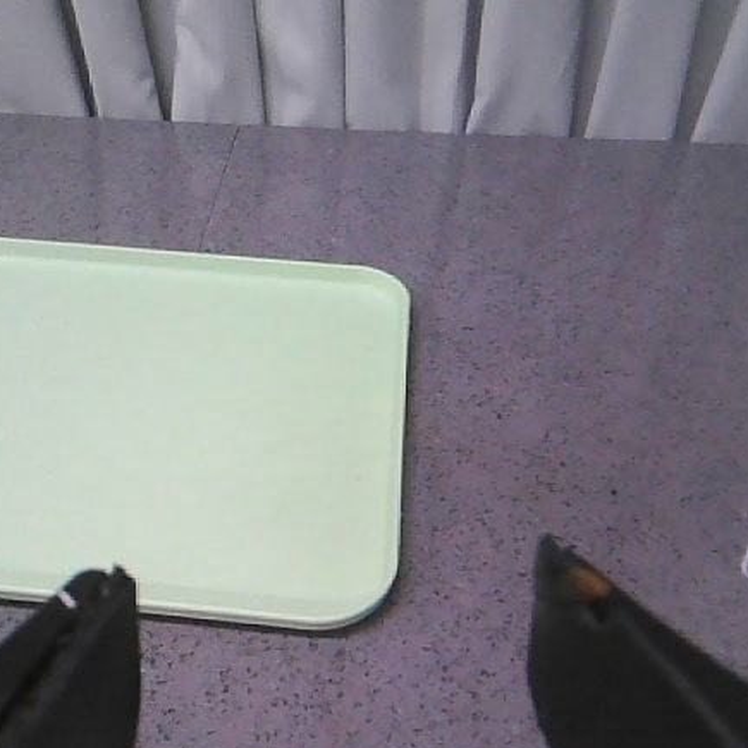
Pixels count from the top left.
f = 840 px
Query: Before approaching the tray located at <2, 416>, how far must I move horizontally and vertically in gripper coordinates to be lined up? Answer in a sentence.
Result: Move 6.5 in to the left and 3.7 in down.
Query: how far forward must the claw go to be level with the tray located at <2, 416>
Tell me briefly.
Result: 12.0 in ahead.
